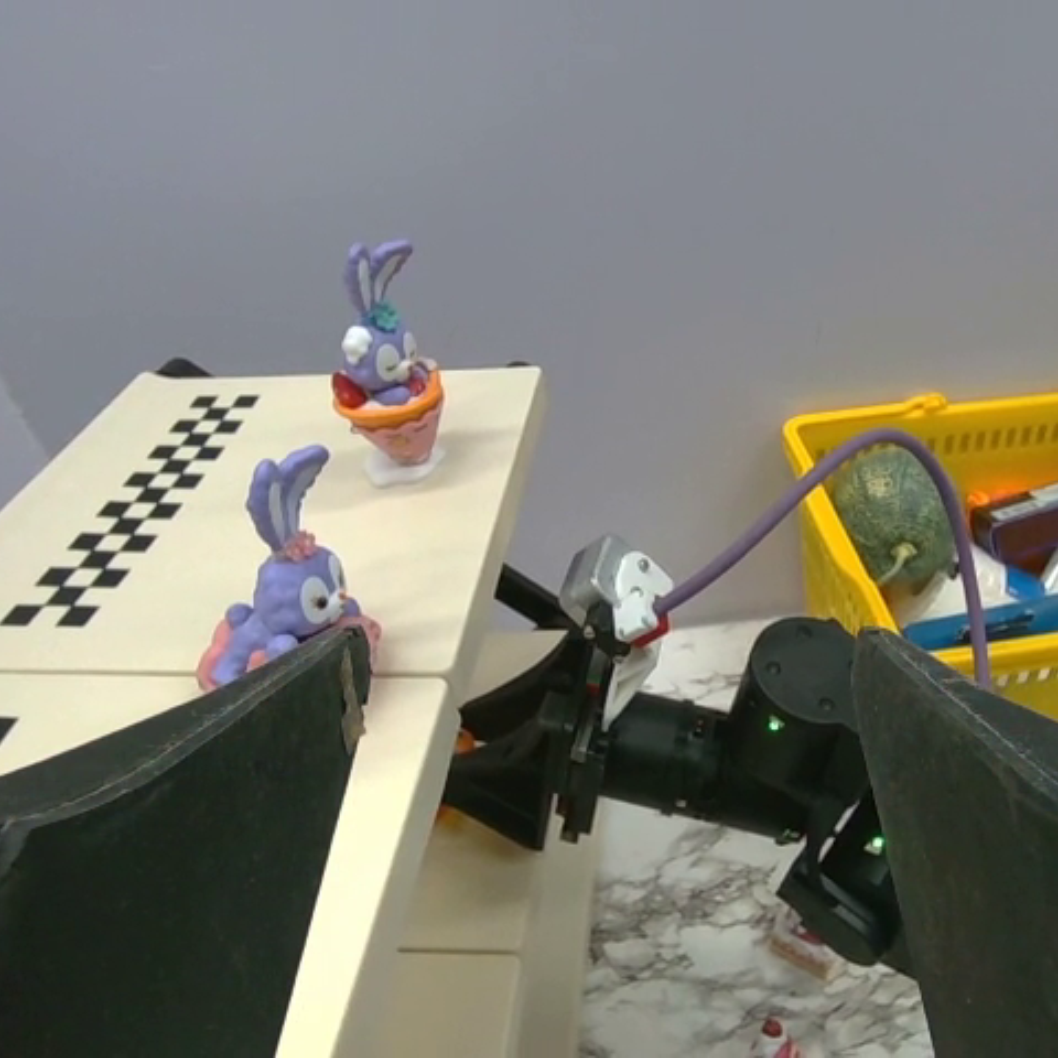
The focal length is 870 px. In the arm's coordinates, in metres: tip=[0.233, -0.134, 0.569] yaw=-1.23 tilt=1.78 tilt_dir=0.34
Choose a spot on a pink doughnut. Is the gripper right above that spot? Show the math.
Pink doughnut: pixel (217, 649)
Where the gripper would land: (638, 1016)
Error right in the image ~ -0.149 m
Error up in the image ~ 0.108 m
Image right, in the arm's axes = (cos(yaw), sin(yaw)) = (cos(-1.23), sin(-1.23)) = (0.334, -0.942)
Image up, in the arm's axes = (-sin(yaw), cos(yaw)) = (0.942, 0.334)
Move = error right * image right + error up * image up = -0.149 * (0.334, -0.942) + 0.108 * (0.942, 0.334) = (0.052, 0.176) m
New position = tip + move = (0.233, -0.134) + (0.052, 0.176) = (0.285, 0.042) m
Distance to move = sqrt(0.052**2 + 0.176**2) = 0.184 m
Lined up (within 0.02 m)? 0.184 >= 0.02, so no
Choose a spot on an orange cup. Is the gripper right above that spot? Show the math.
Orange cup: pixel (386, 397)
Where the gripper would land: (638, 1016)
Error right in the image ~ -0.113 m
Error up in the image ~ 0.237 m
Image right, in the arm's axes = (cos(yaw), sin(yaw)) = (cos(-1.23), sin(-1.23)) = (0.334, -0.942)
Image up, in the arm's axes = (-sin(yaw), cos(yaw)) = (0.942, 0.334)
Move = error right * image right + error up * image up = -0.113 * (0.334, -0.942) + 0.237 * (0.942, 0.334) = (0.186, 0.186) m
New position = tip + move = (0.233, -0.134) + (0.186, 0.186) = (0.419, 0.052) m
Distance to move = sqrt(0.186**2 + 0.186**2) = 0.263 m
Lined up (within 0.02 m)? 0.263 >= 0.02, so no
